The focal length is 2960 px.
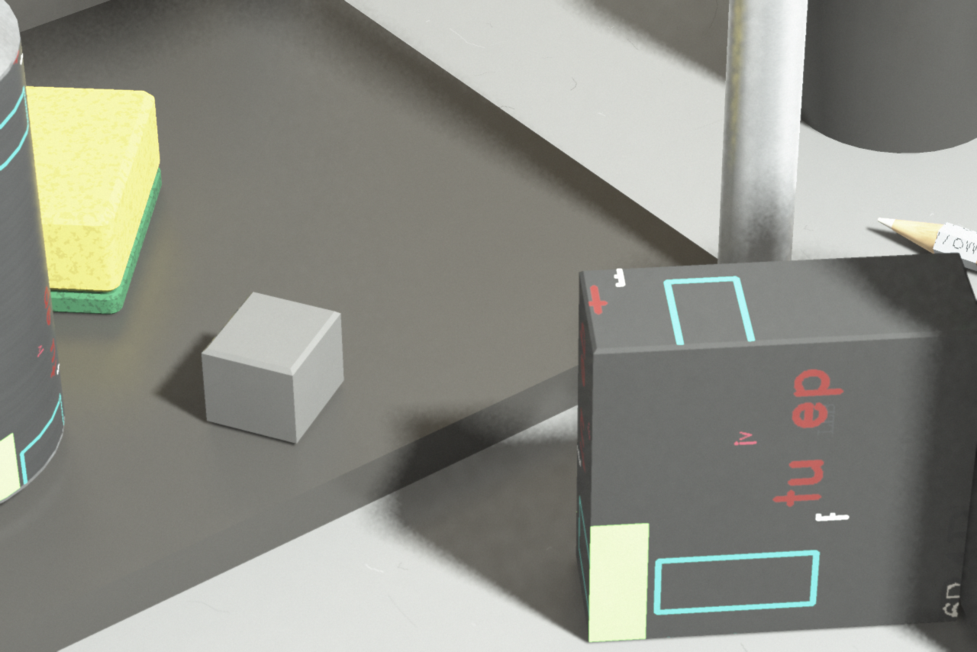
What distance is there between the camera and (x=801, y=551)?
2.070 ft

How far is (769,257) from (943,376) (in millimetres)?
116

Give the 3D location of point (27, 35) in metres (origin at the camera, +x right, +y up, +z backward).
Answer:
(-0.130, 0.082, -0.831)

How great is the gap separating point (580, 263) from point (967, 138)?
0.13m

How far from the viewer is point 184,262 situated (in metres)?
0.74

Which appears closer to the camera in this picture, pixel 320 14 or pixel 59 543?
pixel 59 543

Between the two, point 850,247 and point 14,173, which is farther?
point 850,247

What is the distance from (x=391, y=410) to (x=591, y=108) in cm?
16.1

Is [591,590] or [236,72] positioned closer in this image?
[591,590]

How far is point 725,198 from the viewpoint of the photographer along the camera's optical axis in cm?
71.1

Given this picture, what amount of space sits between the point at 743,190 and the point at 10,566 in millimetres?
195

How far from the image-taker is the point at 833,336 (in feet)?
1.97

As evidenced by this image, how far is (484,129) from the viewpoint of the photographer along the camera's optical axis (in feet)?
2.59

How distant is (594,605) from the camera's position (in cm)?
63.5

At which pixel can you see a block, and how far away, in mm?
(273,367), 669 mm

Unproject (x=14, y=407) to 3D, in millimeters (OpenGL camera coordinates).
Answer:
(-104, -18, -649)

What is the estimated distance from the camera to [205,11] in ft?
2.76

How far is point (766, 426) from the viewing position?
61.0cm
